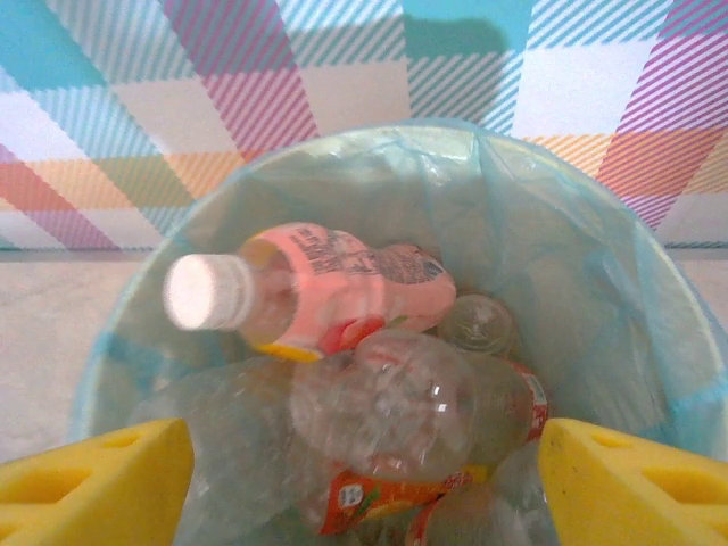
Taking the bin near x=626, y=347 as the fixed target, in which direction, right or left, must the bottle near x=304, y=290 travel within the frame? right
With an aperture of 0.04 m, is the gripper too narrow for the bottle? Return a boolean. true
